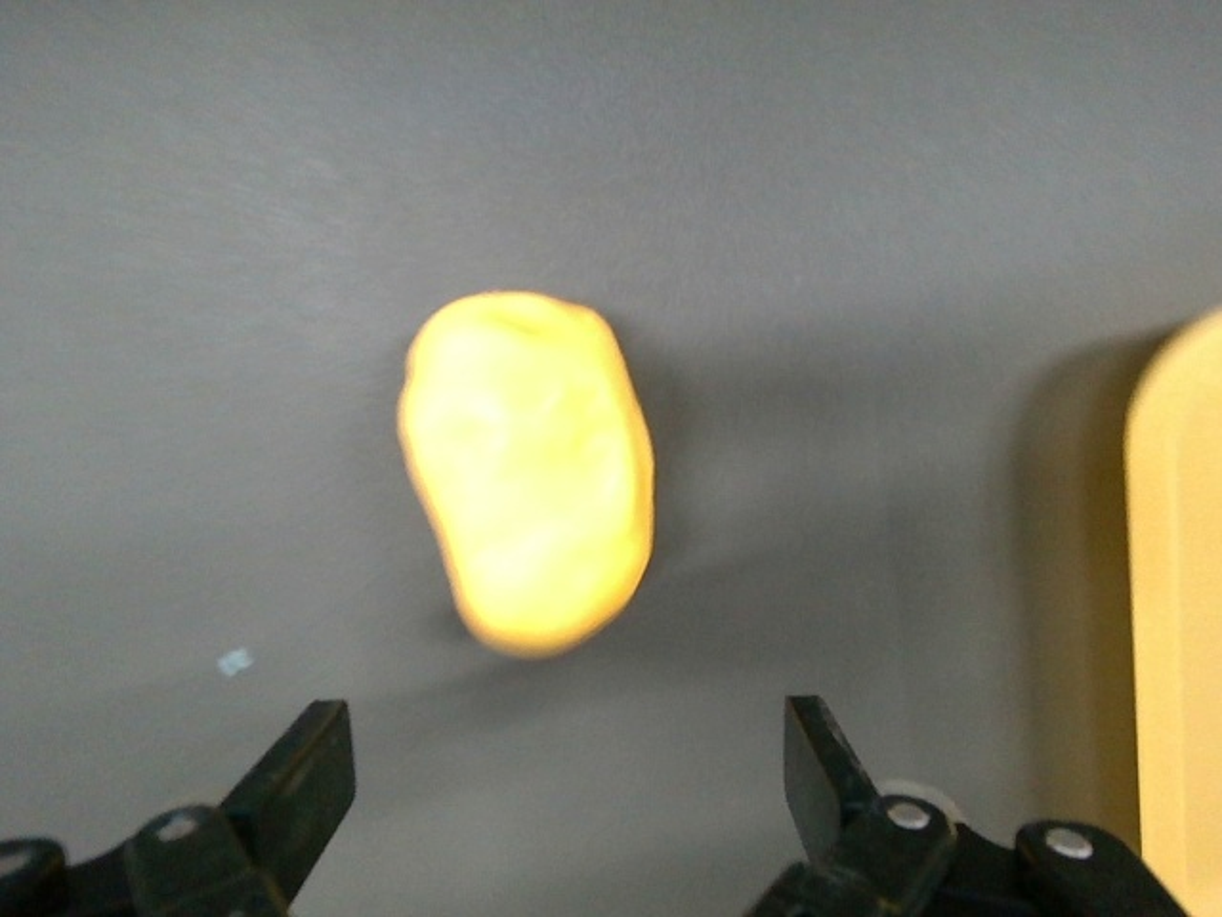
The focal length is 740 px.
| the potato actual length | 9.2 cm |
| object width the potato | 6.1 cm |
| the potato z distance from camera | 18.2 cm |
